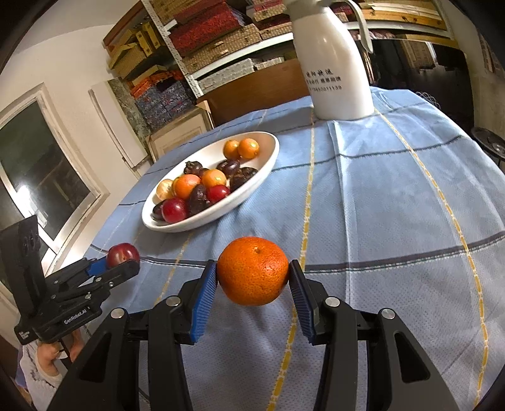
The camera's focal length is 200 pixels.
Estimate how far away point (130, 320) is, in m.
0.064
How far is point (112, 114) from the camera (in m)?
1.072
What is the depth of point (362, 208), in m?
0.171
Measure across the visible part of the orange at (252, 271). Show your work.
Physical size ≈ 4.3 cm
Endpoints: (252, 236), (252, 306)
Apparent size = 306 - 236 = 70 px
